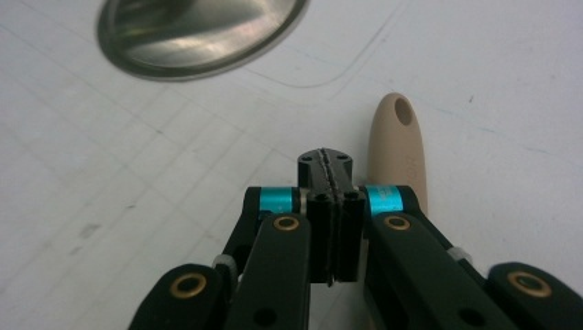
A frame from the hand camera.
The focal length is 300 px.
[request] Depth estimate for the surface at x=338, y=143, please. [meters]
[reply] 0.139 meters
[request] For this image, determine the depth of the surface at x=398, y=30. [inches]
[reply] 6.6 inches
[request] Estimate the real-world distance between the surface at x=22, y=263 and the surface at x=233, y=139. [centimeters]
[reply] 10.7 centimeters
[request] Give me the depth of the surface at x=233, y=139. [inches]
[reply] 5.8 inches
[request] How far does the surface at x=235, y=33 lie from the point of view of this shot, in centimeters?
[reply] 17.5 centimeters
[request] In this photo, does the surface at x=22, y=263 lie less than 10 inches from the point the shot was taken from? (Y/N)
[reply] Y
